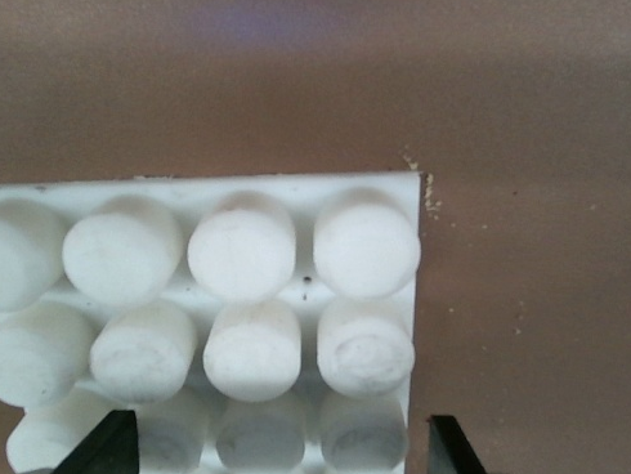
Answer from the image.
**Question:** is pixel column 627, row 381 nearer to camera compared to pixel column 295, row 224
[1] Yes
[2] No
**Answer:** [2]

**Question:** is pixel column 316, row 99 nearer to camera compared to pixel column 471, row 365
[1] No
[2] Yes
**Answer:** [2]

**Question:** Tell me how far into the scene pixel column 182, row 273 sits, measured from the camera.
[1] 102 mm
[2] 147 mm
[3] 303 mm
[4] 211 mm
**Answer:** [2]

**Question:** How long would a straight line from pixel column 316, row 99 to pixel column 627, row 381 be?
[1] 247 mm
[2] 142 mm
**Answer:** [2]

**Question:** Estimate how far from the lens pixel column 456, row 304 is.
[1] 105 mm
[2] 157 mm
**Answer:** [2]

